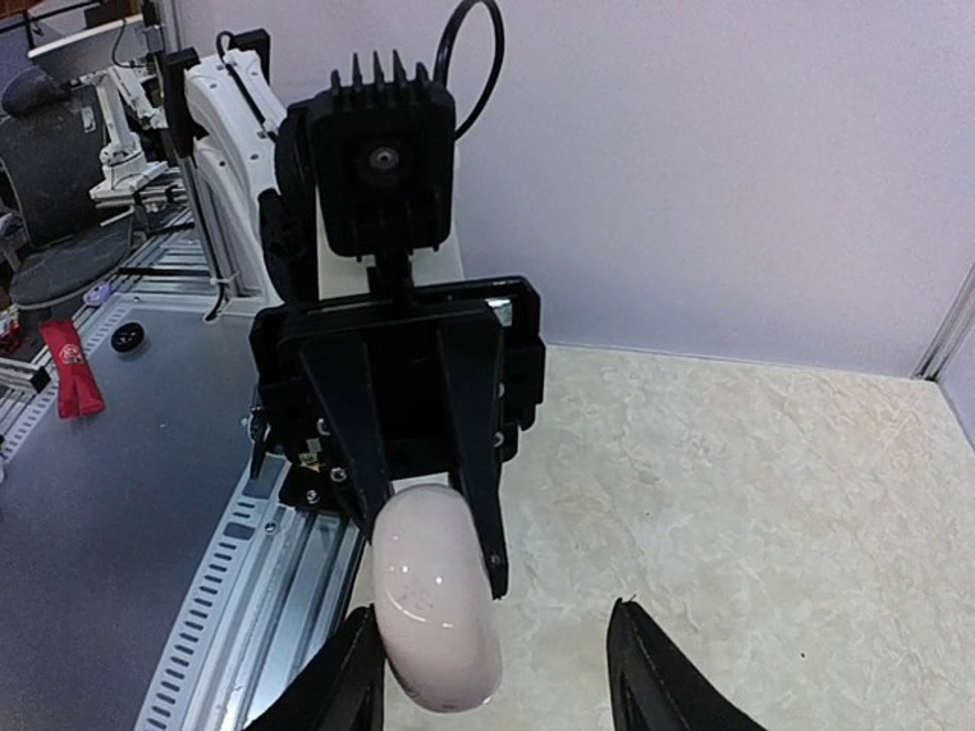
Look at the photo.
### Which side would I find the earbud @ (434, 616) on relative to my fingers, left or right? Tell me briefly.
I'd say left.

